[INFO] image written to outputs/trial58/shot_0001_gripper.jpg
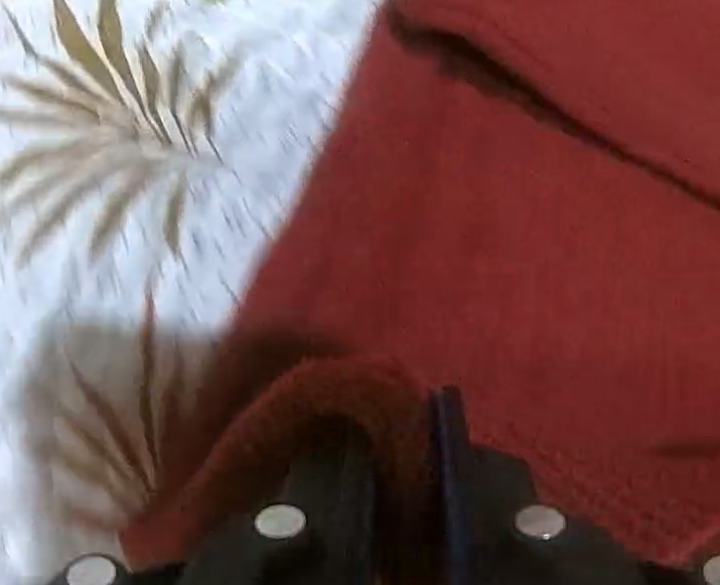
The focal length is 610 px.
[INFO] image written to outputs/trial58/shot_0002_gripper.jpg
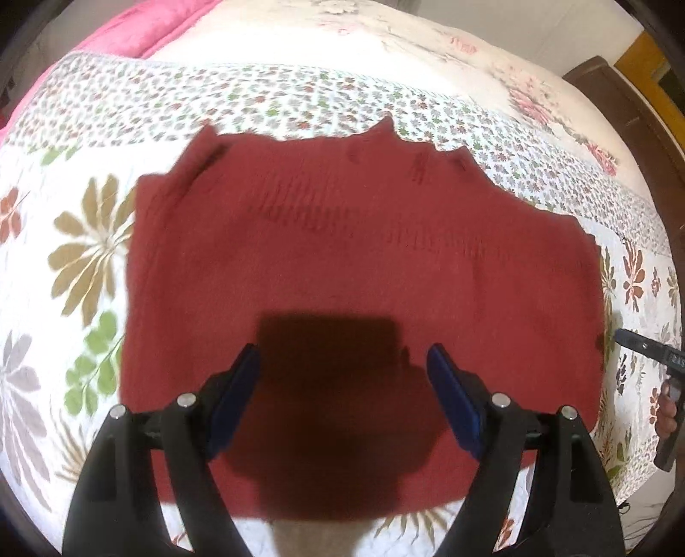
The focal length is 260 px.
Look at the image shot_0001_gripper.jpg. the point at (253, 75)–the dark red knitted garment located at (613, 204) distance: 14 centimeters
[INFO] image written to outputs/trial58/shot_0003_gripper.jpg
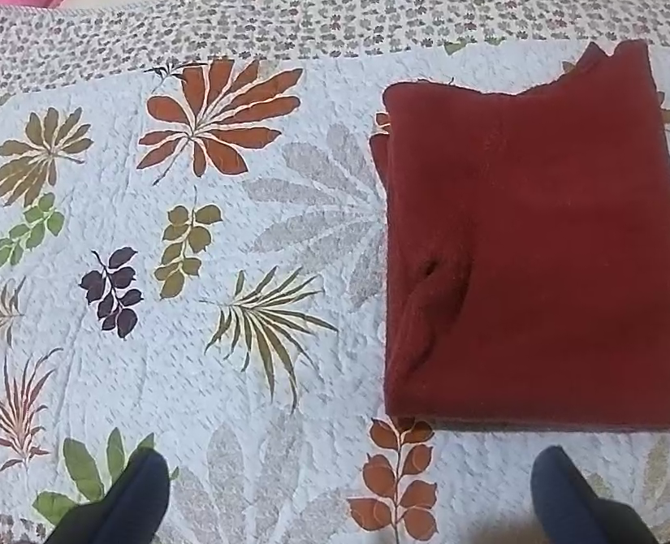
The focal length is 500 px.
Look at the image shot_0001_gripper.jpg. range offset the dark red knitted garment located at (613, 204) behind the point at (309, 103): 3 centimeters
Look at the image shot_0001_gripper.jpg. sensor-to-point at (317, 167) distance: 18 centimeters
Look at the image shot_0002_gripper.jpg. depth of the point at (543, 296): 22 centimeters
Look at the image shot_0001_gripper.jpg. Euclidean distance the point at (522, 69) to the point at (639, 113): 6 centimeters
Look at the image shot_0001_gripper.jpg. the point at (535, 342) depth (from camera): 18 centimeters
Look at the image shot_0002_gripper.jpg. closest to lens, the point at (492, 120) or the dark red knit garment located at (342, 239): The dark red knit garment located at (342, 239)
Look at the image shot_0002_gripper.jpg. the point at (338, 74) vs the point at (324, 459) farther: The point at (338, 74)
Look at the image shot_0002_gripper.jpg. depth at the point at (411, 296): 19 centimeters
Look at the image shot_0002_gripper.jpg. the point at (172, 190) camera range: 16 centimeters
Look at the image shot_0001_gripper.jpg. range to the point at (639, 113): 23 centimeters
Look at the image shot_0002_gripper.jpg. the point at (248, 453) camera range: 13 centimeters
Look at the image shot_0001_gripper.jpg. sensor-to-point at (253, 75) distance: 18 centimeters
